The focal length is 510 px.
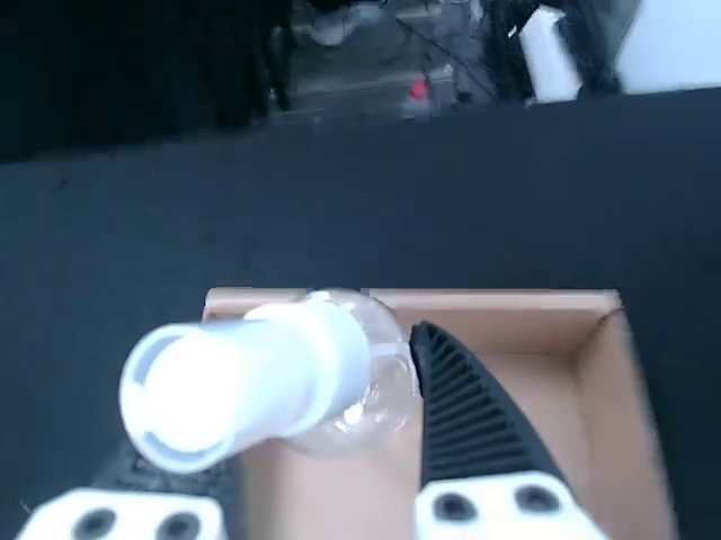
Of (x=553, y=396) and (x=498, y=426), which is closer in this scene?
(x=498, y=426)

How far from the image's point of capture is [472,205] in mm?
288

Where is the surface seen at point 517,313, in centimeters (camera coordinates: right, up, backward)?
(6.8, -2.0, -21.2)

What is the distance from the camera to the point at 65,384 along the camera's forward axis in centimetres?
27.6

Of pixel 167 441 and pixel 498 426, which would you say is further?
pixel 498 426

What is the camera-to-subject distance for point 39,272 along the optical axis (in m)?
0.313

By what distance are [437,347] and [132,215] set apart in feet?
0.867

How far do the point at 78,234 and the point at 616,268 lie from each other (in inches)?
12.31

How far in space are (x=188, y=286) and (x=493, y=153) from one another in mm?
194

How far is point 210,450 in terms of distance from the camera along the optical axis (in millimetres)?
69

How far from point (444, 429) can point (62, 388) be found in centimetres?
25.2

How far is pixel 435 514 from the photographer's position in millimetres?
79

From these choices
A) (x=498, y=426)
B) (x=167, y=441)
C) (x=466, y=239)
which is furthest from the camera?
(x=466, y=239)

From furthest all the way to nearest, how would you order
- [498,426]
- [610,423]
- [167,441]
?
1. [610,423]
2. [498,426]
3. [167,441]

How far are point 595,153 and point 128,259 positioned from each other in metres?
0.280

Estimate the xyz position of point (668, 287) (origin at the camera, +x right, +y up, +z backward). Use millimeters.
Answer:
(152, -11, -249)

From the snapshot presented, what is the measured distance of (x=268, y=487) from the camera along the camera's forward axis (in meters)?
0.236

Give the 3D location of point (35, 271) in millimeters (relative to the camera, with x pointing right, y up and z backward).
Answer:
(-195, -4, -314)

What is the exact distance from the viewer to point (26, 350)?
289 millimetres

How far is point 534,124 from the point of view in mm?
309

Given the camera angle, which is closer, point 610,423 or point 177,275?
point 610,423

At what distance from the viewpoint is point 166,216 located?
1.043 ft

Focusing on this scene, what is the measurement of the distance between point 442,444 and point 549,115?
0.270m
